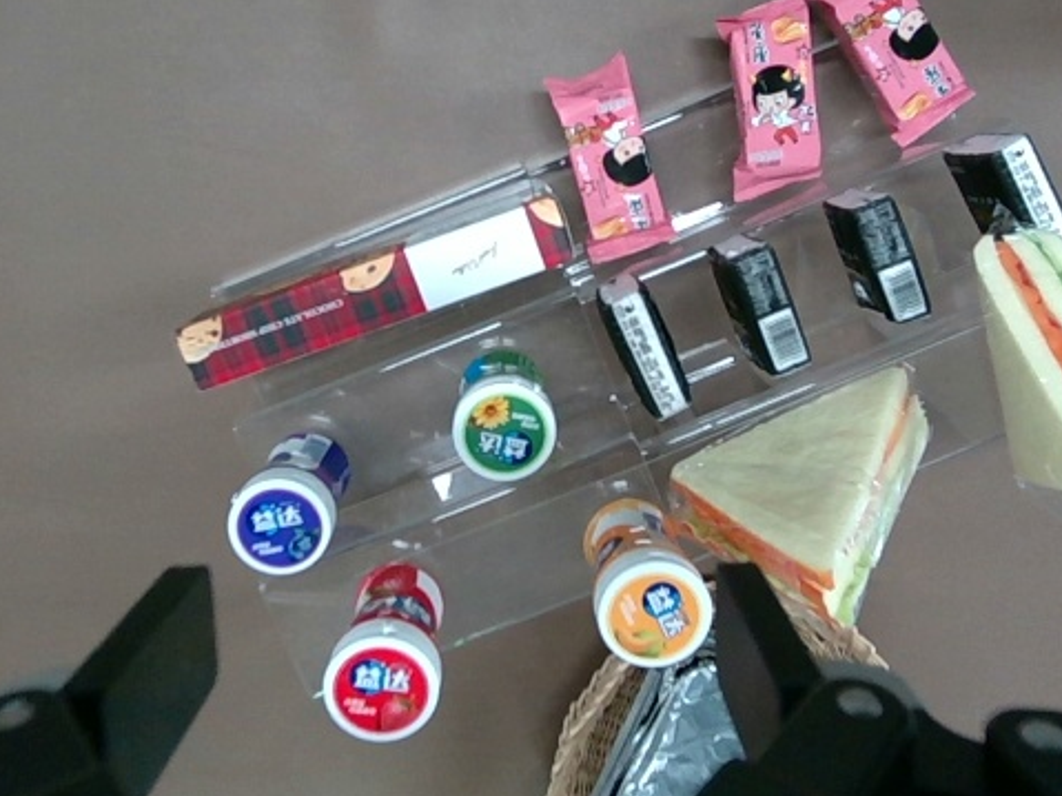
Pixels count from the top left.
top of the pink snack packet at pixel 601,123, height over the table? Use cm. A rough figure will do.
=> Its top is 6 centimetres up.
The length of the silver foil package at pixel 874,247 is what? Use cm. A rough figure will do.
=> Roughly 8 centimetres.
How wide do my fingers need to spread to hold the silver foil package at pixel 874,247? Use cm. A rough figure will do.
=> Probably around 4 centimetres.
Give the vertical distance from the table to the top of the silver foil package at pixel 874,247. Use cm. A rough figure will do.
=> It reaches 14 centimetres.
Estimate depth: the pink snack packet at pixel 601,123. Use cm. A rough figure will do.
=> 53 centimetres or so.
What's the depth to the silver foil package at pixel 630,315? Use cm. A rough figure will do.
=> It's 47 centimetres away.
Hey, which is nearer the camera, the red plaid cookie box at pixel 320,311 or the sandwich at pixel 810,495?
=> The sandwich.
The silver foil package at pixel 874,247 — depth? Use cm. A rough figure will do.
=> It's about 47 centimetres away.
